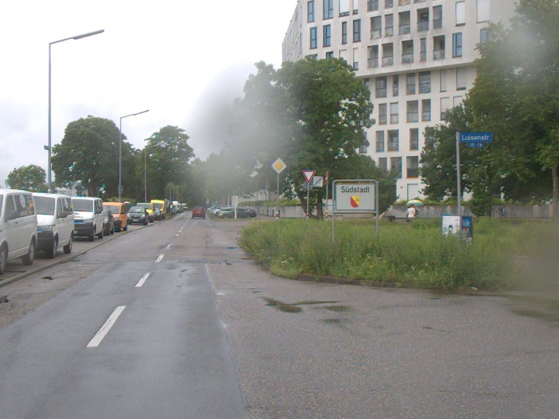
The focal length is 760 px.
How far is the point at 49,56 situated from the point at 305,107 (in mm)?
26482

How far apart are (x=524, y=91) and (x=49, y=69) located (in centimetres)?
3424

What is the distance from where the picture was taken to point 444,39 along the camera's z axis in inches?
3142

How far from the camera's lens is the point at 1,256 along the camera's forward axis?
1716 cm

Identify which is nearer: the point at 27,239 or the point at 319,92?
the point at 27,239

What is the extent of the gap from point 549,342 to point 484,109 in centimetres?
5352

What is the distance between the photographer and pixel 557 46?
5238 centimetres

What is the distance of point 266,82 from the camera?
5570 centimetres

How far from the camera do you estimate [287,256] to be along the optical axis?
18.3m

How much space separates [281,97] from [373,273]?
133 feet

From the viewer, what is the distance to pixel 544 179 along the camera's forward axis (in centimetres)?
5801

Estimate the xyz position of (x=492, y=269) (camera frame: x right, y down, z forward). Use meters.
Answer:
(3.96, 1.06, 14.43)

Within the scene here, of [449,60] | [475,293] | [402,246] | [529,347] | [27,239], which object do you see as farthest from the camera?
[449,60]

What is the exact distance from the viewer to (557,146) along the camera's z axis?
53187 mm

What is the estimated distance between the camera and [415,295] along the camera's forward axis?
43.7 ft

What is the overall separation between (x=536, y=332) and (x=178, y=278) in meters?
8.20

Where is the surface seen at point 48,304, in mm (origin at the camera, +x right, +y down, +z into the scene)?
(-3656, 1445, 11774)

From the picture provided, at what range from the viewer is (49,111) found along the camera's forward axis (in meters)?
31.9

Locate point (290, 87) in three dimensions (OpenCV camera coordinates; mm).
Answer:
(795, -8615, 56022)

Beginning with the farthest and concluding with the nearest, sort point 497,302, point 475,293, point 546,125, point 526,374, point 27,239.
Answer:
point 546,125 → point 27,239 → point 475,293 → point 497,302 → point 526,374

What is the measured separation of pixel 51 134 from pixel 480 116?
34752 millimetres

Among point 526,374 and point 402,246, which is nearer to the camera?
point 526,374

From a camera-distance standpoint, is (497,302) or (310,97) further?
(310,97)
